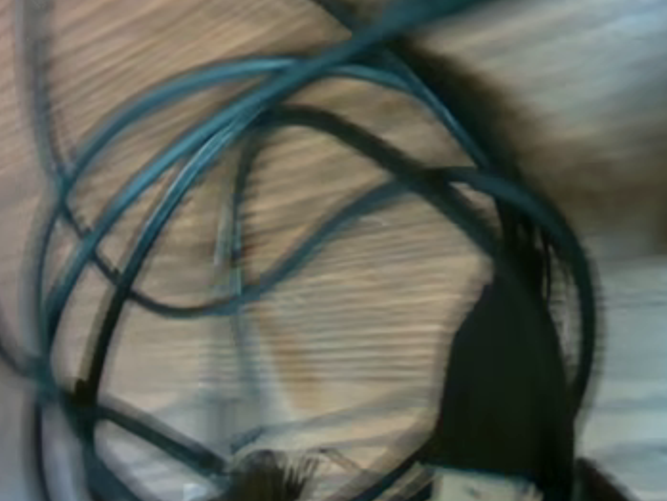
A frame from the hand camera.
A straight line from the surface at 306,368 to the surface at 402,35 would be 4 inches long.
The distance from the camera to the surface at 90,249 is 9 inches.
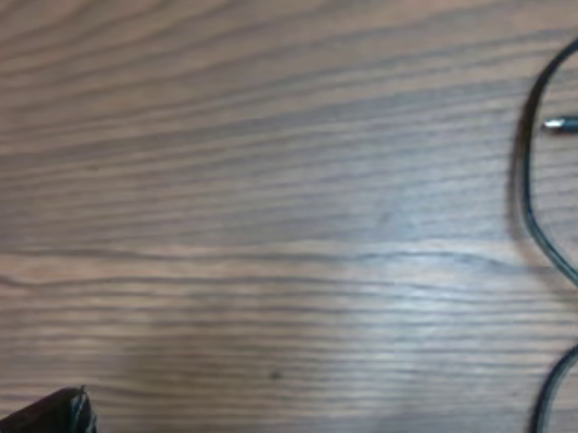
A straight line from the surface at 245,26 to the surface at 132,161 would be 3 inches long.
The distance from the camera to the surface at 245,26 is 11 inches.
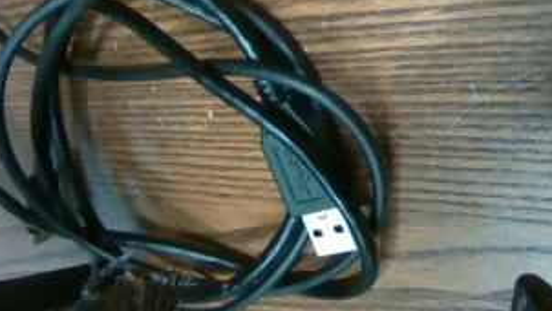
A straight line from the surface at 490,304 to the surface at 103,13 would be 5 inches long.
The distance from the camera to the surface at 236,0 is 6 inches.
